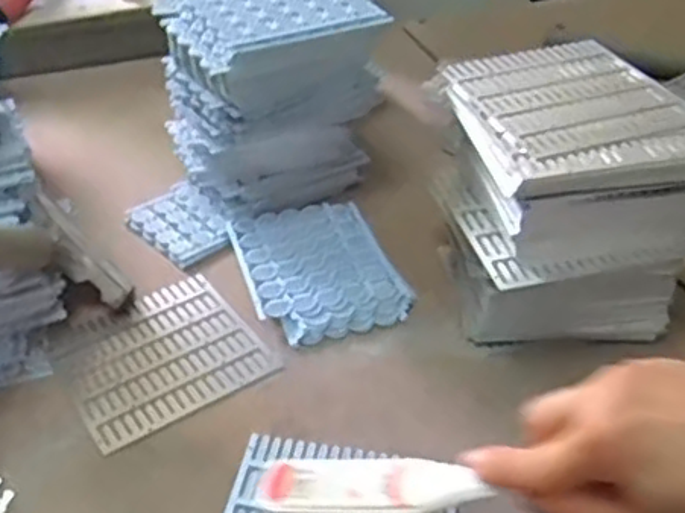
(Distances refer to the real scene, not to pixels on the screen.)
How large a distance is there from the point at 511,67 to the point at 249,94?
6.23 inches

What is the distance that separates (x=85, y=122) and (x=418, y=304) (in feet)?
1.249

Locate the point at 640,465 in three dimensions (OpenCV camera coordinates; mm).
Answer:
(112, 79, 324)

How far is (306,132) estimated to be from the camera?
587mm

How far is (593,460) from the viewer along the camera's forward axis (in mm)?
334

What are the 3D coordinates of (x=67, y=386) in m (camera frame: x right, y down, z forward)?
(-0.156, 0.074, 0.484)

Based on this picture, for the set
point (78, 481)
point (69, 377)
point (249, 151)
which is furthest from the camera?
point (249, 151)

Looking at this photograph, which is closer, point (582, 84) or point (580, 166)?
point (580, 166)

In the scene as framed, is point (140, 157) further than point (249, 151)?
Yes

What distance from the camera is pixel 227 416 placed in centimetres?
46.5

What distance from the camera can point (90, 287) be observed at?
1.727 ft

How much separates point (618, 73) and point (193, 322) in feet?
0.974

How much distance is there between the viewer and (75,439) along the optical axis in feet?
1.487

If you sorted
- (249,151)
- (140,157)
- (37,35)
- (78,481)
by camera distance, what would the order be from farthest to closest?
1. (37,35)
2. (140,157)
3. (249,151)
4. (78,481)

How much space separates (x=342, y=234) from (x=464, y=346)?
120 mm

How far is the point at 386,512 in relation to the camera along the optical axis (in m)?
0.388

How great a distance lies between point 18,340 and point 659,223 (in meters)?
0.367

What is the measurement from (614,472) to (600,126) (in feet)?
0.664

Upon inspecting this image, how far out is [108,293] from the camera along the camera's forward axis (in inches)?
20.38

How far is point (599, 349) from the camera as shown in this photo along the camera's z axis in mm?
500

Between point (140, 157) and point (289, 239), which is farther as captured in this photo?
point (140, 157)

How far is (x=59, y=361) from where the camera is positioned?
1.645ft

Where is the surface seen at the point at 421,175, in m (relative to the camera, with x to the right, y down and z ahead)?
(0.060, -0.062, 0.654)
